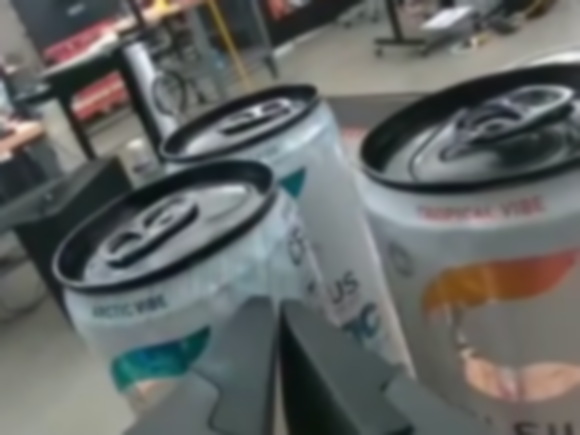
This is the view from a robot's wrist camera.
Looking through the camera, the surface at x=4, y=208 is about 8.2ft away.
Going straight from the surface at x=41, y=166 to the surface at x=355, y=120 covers 5.7ft.
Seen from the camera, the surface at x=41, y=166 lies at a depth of 9.0ft.
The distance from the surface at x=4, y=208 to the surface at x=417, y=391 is 9.1ft.
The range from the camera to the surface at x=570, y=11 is 12.4ft.
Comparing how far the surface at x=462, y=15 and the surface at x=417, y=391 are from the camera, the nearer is the surface at x=417, y=391.
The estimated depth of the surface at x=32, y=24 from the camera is 9.1ft.
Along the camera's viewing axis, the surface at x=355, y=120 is 11.0ft out.
